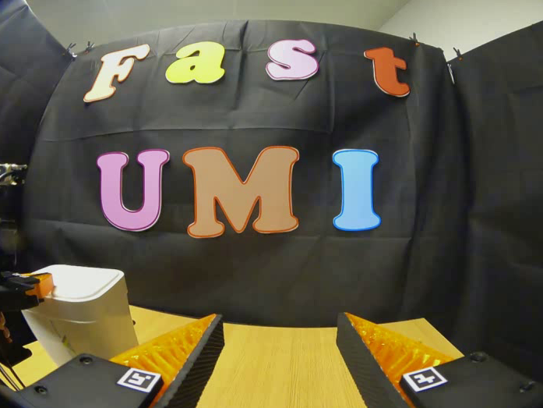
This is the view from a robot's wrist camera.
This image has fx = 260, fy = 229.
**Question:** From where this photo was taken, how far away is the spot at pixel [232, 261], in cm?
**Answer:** 80.7 centimeters.

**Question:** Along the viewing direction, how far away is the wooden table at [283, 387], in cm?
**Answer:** 42.9 centimeters.

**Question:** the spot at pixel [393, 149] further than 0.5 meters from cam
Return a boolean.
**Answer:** True

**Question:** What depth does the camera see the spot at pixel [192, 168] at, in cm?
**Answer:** 81.6 centimeters.

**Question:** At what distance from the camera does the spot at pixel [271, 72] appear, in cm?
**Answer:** 85.8 centimeters.

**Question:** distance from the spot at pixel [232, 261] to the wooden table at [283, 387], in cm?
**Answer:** 47.7 centimeters.

